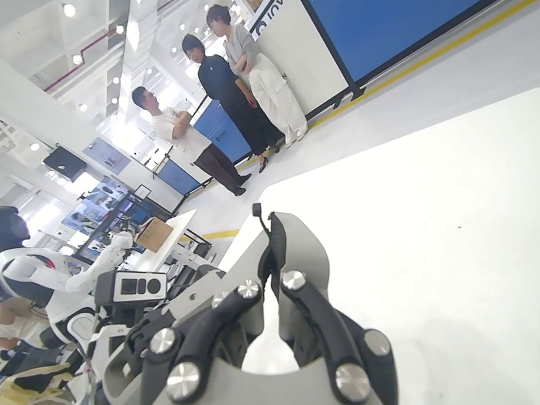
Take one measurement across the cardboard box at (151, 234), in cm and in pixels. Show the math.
Physical span ≈ 22.1 cm
Opposite edges: (144, 246), (162, 220)
Span in the image = √((162 - 144)² + (246 - 220)²) = 32 px
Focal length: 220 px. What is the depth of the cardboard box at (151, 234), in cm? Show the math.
Distance from the camera = focal length · physical span / span in the image = 220 · 22.1 / 32 = 151.9 cm
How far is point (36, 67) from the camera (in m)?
3.135
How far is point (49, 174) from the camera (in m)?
3.594
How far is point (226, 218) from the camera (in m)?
2.809
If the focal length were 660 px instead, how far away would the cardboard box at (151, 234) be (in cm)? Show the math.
Distance from the camera = focal length · physical span / span in the image = 660 · 22.1 / 32 = 455.8 cm
